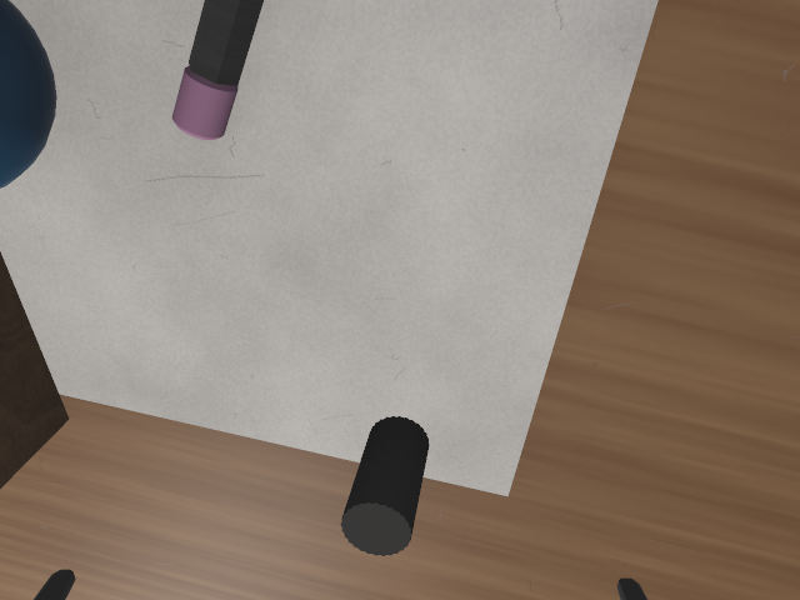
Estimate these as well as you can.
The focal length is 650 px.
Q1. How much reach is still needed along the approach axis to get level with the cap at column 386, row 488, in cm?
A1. 1.6 cm

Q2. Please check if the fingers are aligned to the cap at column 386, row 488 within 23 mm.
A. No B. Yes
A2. B

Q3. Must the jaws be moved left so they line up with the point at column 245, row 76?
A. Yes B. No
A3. A

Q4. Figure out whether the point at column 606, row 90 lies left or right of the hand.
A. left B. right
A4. B

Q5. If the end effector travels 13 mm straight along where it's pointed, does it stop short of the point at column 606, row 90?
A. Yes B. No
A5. A

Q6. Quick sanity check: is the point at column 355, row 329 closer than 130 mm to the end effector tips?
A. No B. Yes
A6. B

